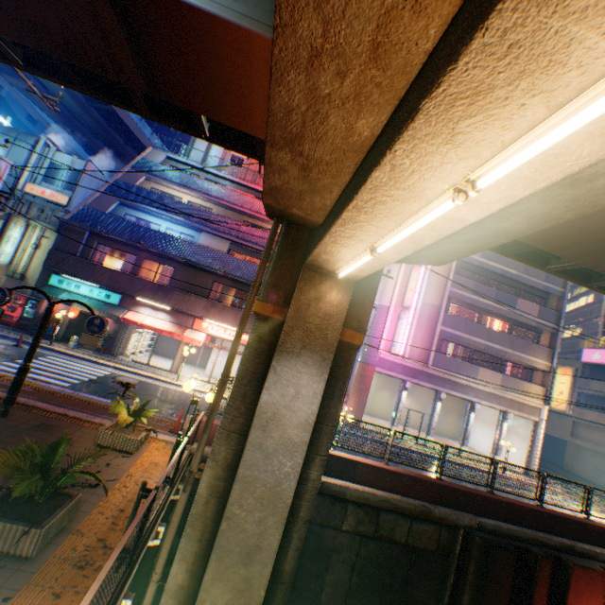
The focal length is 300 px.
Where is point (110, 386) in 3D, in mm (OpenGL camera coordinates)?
(-9171, -3989, -14422)

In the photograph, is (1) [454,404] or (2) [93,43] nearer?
(2) [93,43]

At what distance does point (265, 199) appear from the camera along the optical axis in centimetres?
653

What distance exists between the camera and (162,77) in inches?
202

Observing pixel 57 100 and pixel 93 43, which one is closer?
pixel 93 43

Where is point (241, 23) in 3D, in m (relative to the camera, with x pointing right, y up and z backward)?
(-0.77, 3.54, -3.83)

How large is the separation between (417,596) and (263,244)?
67.3 feet

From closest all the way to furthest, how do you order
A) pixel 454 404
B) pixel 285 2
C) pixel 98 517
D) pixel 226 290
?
pixel 285 2 → pixel 98 517 → pixel 226 290 → pixel 454 404

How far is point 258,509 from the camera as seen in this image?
24.3 feet

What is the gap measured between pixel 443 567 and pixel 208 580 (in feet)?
28.2

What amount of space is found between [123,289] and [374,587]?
1938 cm

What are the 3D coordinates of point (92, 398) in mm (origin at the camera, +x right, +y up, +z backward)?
(-8078, -3685, -11617)

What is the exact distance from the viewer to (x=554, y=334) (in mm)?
24719

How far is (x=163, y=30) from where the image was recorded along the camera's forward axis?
4234 mm

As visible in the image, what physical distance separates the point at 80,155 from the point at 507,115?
7733cm

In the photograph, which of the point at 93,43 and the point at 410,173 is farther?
the point at 93,43

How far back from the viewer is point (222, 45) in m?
4.18

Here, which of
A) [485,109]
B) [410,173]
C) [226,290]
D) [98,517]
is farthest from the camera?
[226,290]

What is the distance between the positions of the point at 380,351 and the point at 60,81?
20.8m

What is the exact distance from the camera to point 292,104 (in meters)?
3.71

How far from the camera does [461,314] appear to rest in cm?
2530

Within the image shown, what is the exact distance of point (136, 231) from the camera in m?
20.1

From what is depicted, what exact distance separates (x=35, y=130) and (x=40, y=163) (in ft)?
129
